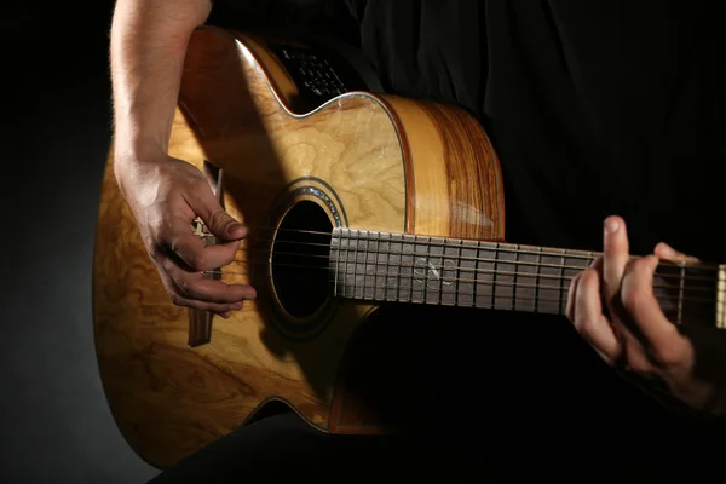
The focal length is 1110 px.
Of the guitar bridge at [202, 232] and the guitar sound hole at [301, 259], the object with the longer maximum extent is the guitar bridge.
The guitar body at [278, 202] is roughly 38.8 centimetres across.
Relative to the camera, the guitar sound hole at [301, 259] sits at a depth of 99.5 centimetres.
